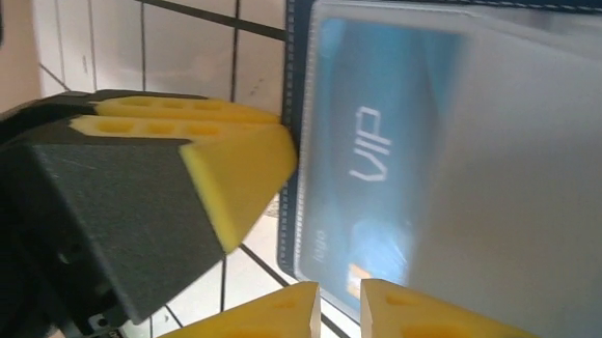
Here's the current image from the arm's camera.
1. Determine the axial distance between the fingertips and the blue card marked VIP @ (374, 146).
roughly 3.1 cm
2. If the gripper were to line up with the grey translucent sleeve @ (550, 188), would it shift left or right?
right
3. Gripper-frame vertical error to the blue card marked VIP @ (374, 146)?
2.4 cm up
